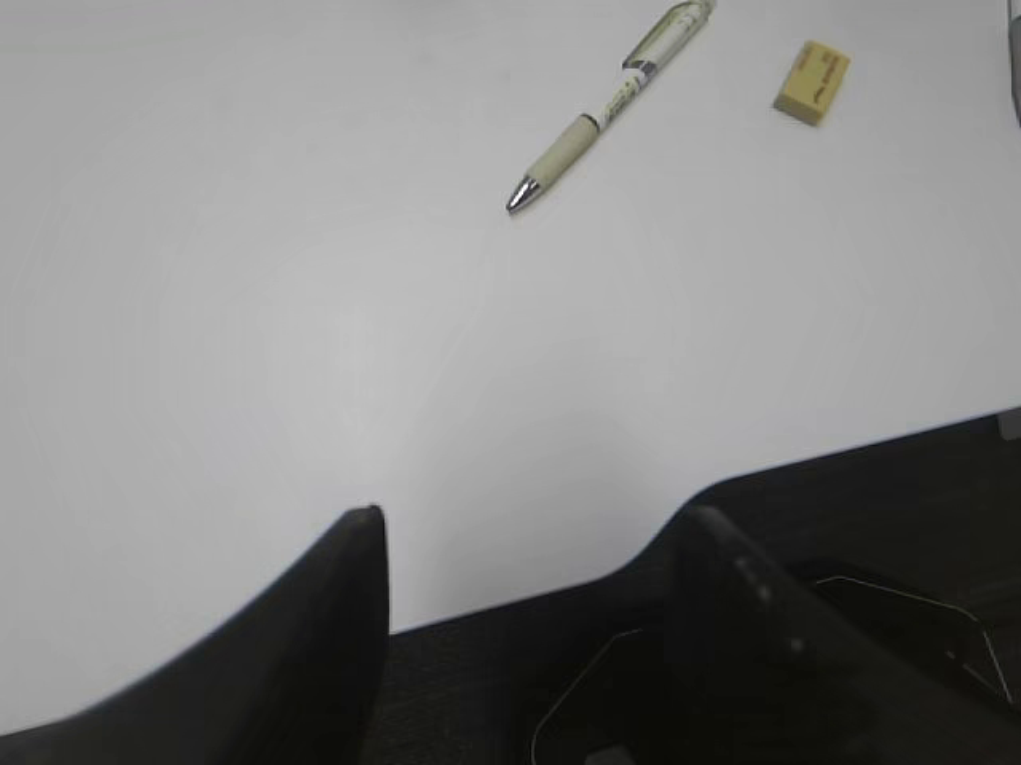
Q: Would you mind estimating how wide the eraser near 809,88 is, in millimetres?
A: 21 millimetres.
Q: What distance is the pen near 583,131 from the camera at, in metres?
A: 0.337 metres.
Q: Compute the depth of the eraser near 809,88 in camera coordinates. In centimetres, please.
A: 34.5 centimetres.
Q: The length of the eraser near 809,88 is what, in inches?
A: 1.3 inches.
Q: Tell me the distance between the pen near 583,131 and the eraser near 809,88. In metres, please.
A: 0.102 metres.
